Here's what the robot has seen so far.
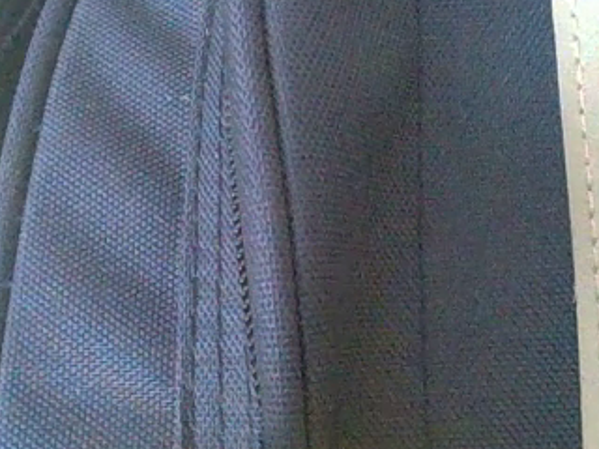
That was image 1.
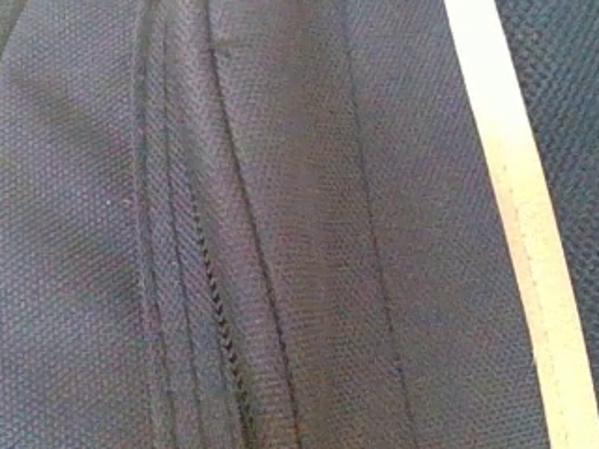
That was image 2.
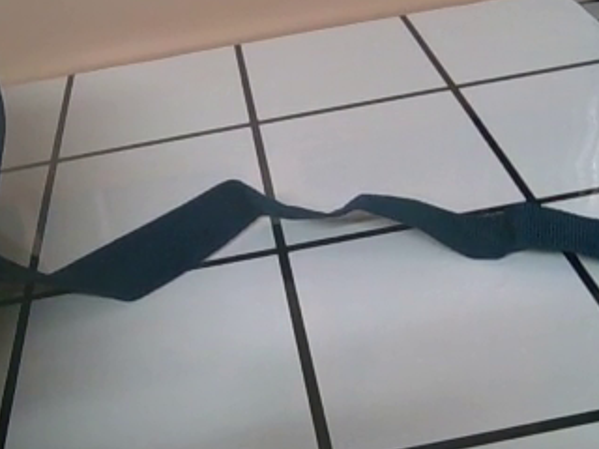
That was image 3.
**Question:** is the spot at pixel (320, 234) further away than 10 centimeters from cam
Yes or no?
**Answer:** yes

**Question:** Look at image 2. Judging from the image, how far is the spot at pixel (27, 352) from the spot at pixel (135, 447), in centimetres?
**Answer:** 2.4 centimeters

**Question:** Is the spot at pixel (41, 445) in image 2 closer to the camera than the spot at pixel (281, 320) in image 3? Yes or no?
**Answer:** yes

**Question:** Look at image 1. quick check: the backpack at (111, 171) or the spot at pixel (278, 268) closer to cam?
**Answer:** the spot at pixel (278, 268)

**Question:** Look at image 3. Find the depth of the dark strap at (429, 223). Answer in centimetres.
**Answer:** 28.1 centimeters

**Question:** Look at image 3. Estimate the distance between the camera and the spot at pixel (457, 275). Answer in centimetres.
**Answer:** 26.3 centimeters

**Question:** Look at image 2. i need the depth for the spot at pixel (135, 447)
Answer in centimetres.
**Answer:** 11.2 centimeters

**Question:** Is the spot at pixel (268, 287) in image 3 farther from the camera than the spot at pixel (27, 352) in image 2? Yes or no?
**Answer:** yes

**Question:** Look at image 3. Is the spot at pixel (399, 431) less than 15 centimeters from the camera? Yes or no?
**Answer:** no

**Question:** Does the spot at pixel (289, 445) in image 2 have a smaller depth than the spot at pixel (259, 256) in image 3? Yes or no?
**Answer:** yes

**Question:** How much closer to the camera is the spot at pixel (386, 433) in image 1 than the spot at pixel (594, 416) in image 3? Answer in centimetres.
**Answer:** 11.5 centimeters

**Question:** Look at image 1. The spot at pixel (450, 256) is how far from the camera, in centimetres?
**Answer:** 10.3 centimeters

